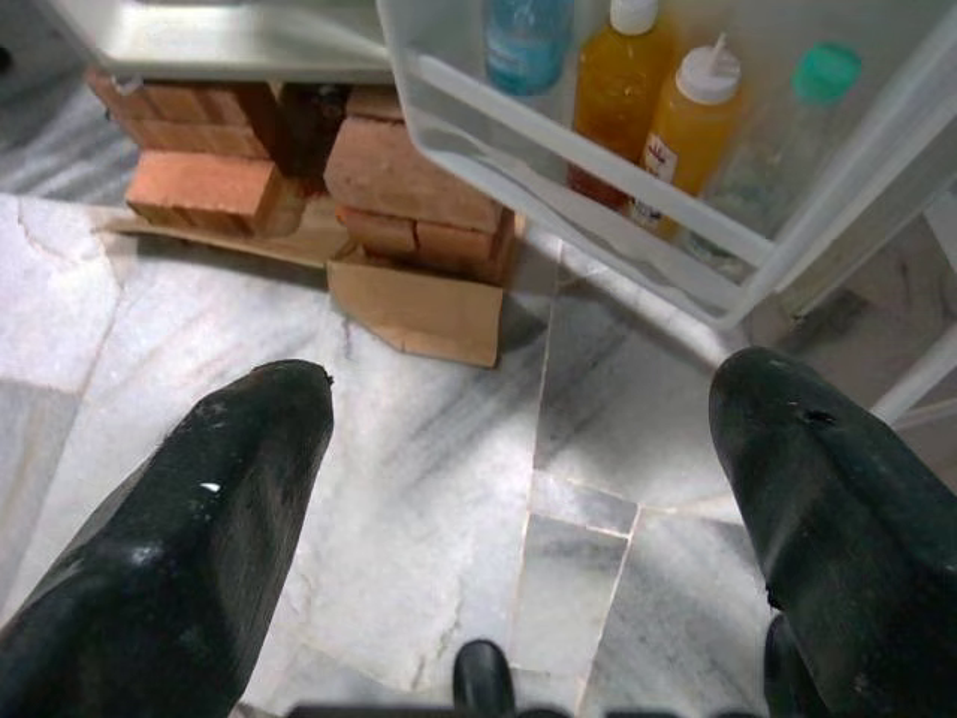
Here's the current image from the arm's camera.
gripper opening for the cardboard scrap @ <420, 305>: 4.5 in
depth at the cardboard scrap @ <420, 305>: 31.1 in
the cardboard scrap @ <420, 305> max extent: 9.5 in
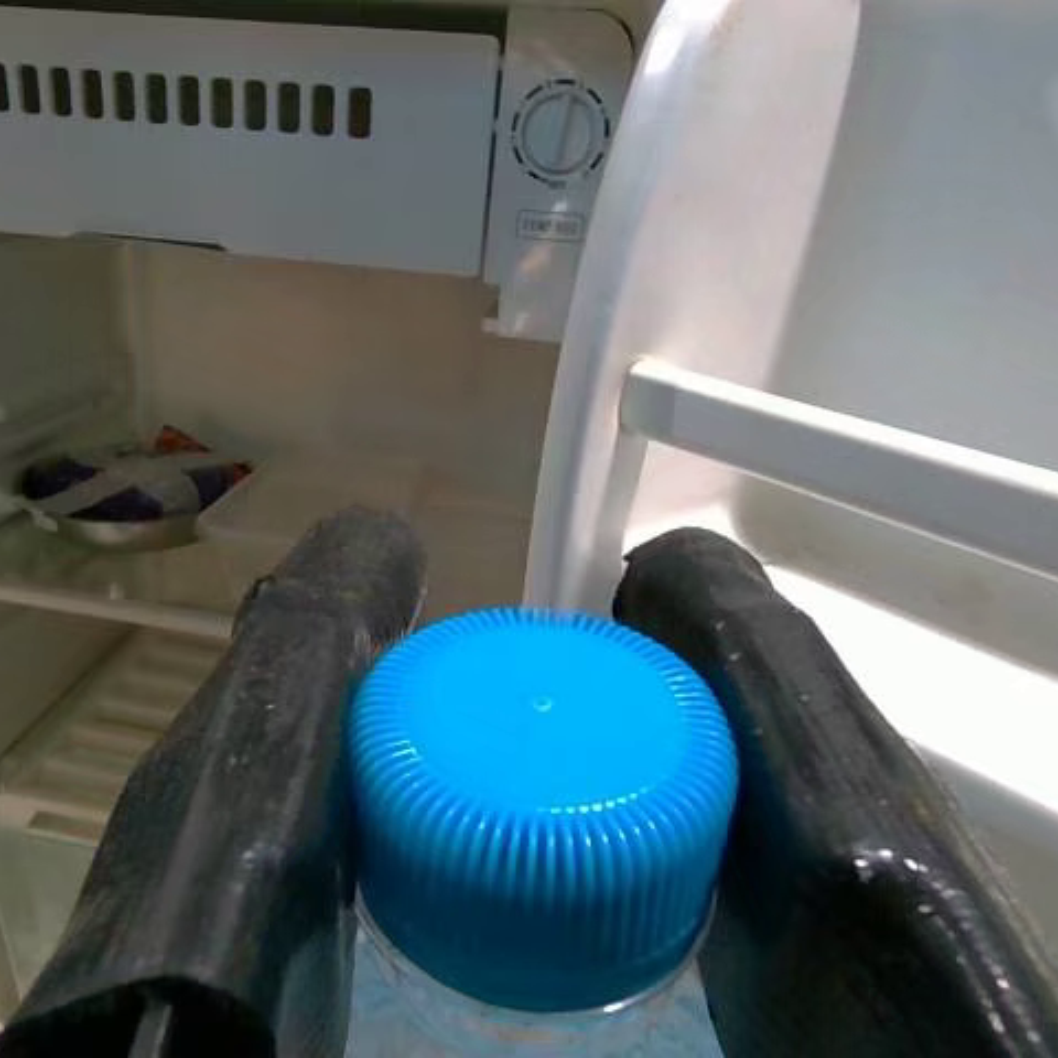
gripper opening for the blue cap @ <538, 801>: 1.1 in
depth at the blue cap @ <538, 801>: 2.4 in
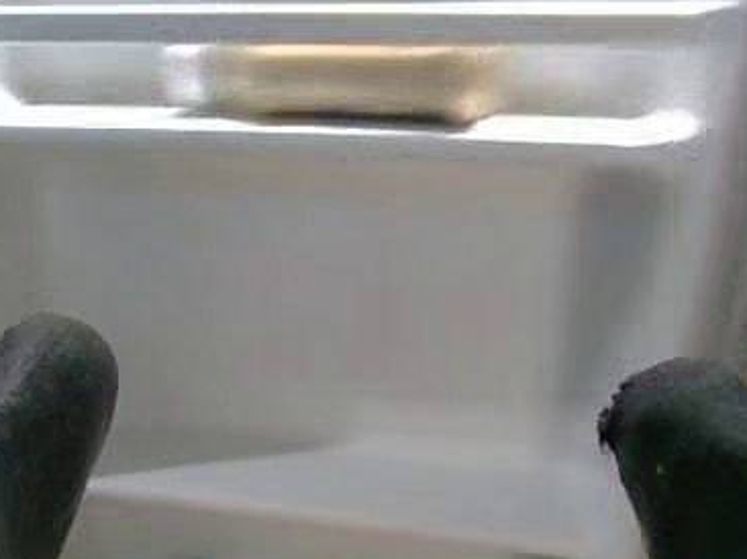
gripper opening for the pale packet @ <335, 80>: 1.2 in
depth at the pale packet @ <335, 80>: 13.5 in
